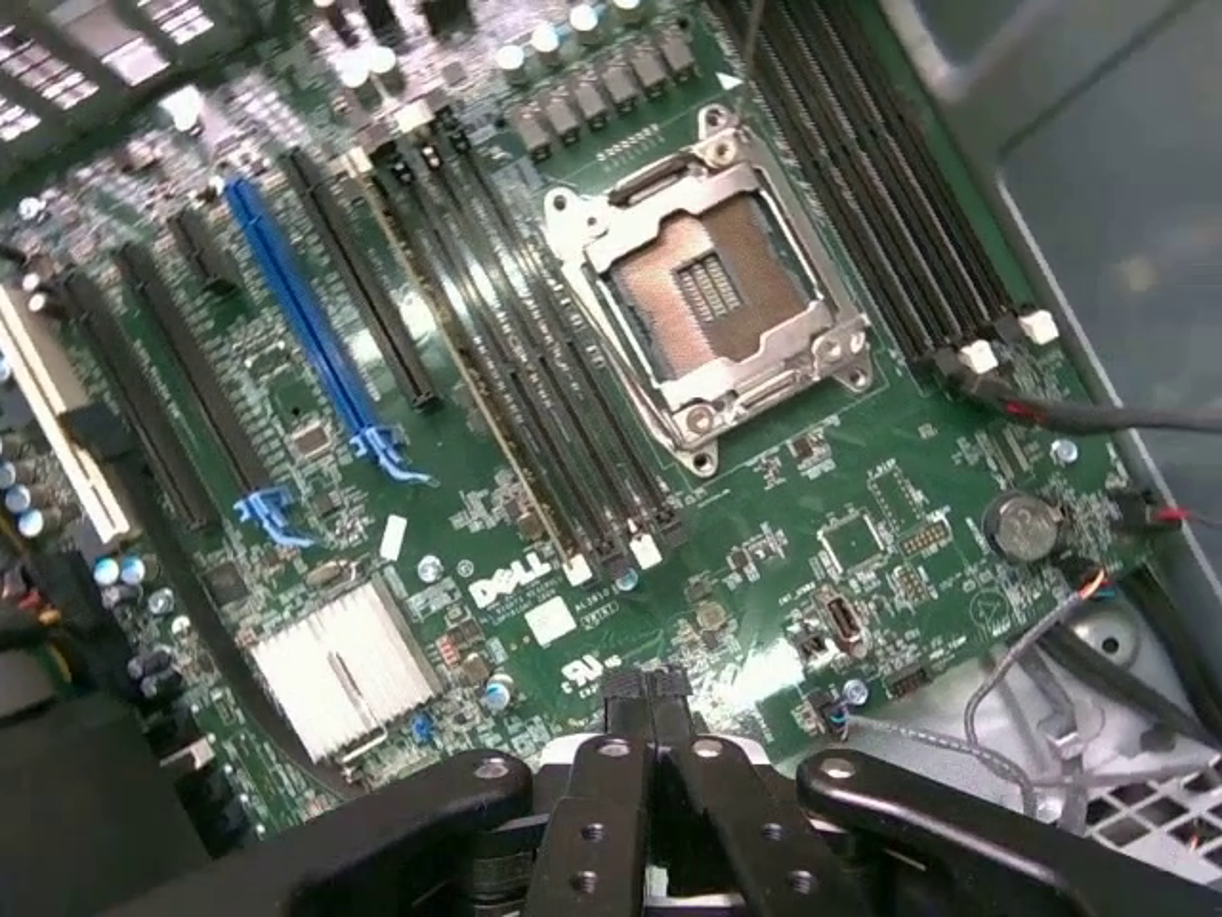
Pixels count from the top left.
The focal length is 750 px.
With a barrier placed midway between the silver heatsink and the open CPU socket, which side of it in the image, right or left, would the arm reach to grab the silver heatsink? left
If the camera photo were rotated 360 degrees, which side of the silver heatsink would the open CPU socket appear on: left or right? right
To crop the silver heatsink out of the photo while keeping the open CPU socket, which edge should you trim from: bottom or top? bottom
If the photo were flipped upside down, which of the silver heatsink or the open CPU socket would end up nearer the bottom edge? the open CPU socket
